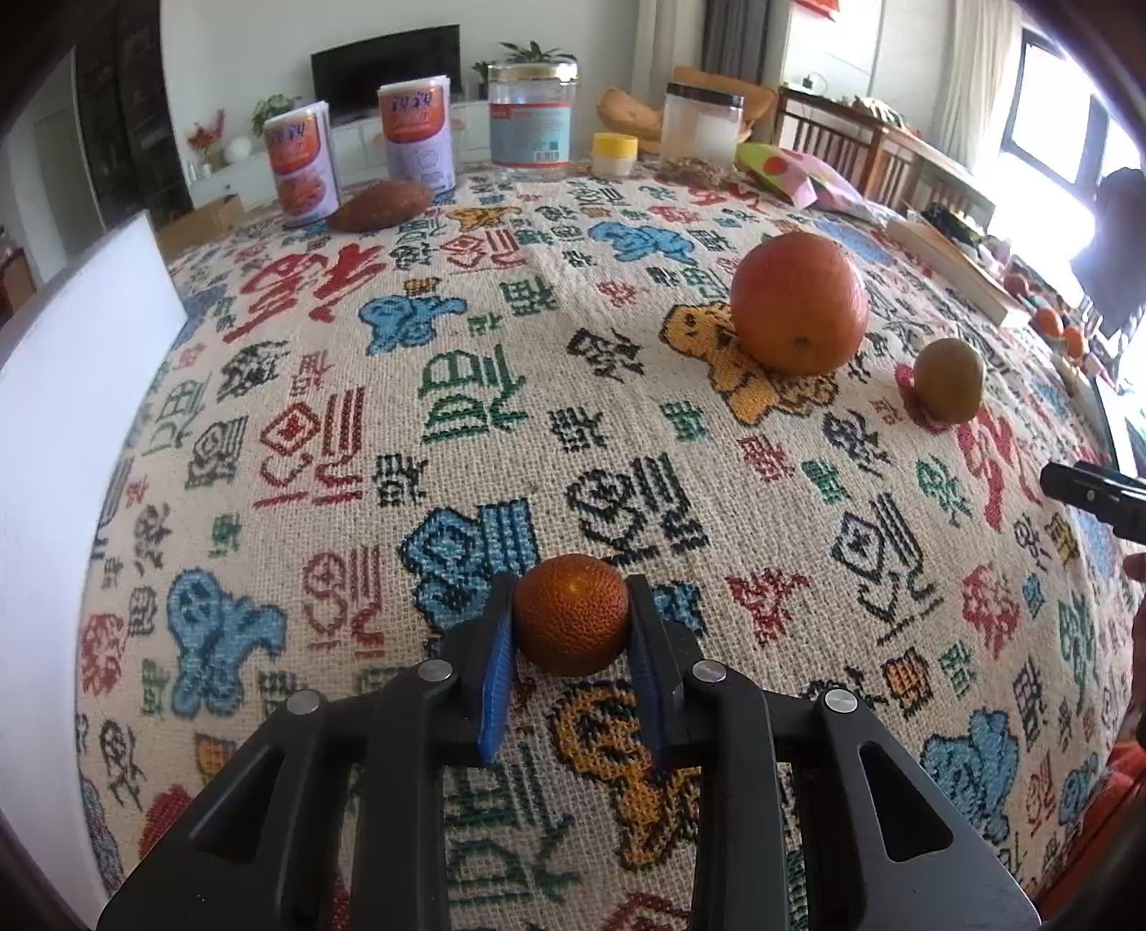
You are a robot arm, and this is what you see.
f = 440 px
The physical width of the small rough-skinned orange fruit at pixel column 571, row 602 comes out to 3 cm.
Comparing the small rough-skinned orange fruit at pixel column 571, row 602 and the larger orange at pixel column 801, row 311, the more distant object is the larger orange.
